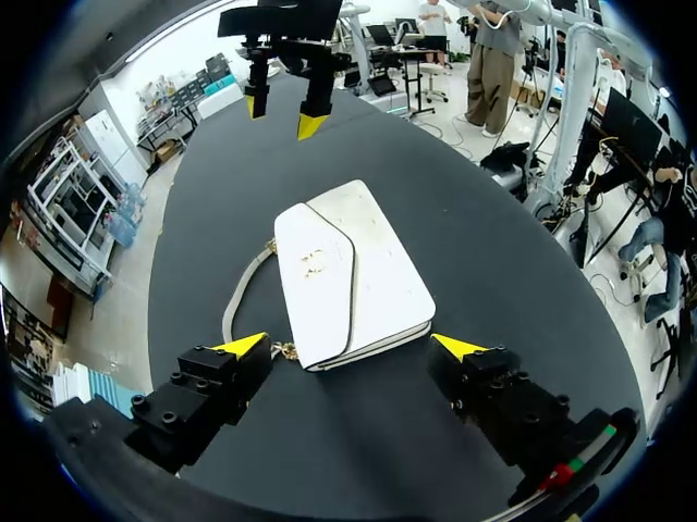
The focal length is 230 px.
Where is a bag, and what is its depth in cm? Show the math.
Position in the image: (350, 273)
Edges: (284, 299), (405, 251)
Apparent size = √((405 - 284)² + (299 - 251)²) = 130 px
Actual size ≈ 13.4 cm
Distance = focal length · actual size / apparent size = 230 · 13.4 / 130 = 23.7 cm
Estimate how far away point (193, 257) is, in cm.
37.5
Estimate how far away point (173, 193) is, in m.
0.568
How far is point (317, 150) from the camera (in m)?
0.471
